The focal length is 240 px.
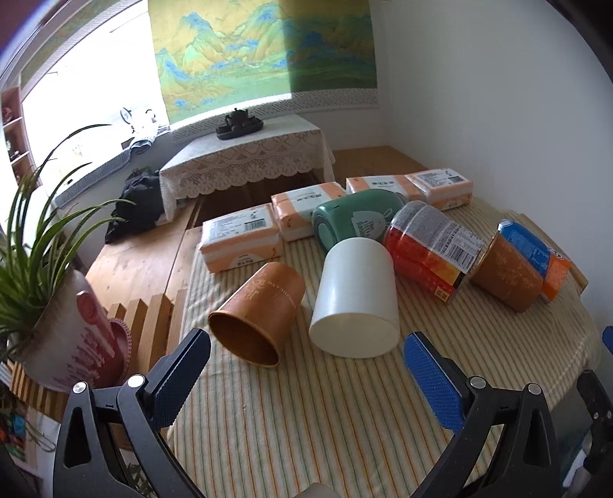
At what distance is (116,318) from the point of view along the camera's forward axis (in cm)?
27.6

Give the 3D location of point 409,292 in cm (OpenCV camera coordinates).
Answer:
(11.9, 3.6, 25.4)

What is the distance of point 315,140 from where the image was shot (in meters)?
0.87

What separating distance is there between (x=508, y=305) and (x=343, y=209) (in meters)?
0.24

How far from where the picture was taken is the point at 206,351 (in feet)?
0.32

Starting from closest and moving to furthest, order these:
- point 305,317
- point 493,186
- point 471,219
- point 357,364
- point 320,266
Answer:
point 357,364 → point 305,317 → point 320,266 → point 471,219 → point 493,186

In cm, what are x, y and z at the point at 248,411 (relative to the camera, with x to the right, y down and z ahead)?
(-5.3, 13.4, 17.6)

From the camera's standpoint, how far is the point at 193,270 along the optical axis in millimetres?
323

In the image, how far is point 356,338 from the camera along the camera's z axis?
0.18m

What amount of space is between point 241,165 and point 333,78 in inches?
40.02

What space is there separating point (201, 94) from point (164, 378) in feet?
5.52

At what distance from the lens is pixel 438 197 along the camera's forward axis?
33.9cm

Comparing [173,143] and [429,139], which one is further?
[173,143]

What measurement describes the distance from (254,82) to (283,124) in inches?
20.66

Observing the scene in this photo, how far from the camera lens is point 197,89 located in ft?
3.61

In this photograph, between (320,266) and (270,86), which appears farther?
(270,86)

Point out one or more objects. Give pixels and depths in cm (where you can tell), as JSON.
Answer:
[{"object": "green canister", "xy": [352, 222], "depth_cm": 25.1}, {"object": "plain brown cup", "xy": [260, 310], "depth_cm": 18.0}, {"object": "striped tablecloth", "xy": [306, 421], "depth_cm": 16.6}, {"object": "patterned brown cup", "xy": [505, 276], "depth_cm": 19.0}, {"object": "white cup", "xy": [356, 298], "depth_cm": 16.8}, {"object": "potted plant", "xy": [65, 337]}]

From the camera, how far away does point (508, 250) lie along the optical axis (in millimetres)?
192
